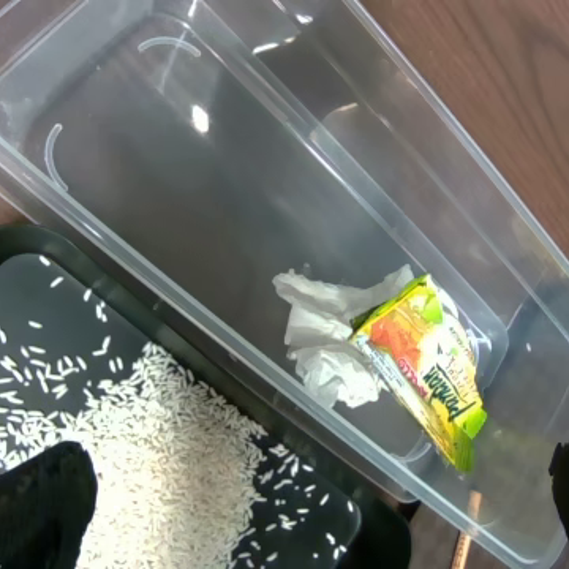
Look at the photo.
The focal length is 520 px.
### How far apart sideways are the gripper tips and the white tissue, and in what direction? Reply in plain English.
Looks like 0.3 inches to the right.

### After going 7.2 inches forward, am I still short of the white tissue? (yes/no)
No

